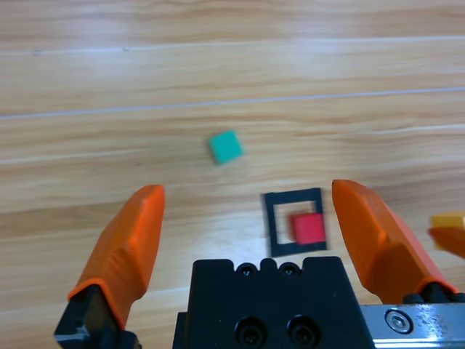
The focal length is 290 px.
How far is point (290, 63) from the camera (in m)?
0.483
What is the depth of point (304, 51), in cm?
48.7
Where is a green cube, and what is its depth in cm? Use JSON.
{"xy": [227, 149], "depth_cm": 41.9}
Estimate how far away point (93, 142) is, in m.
0.438
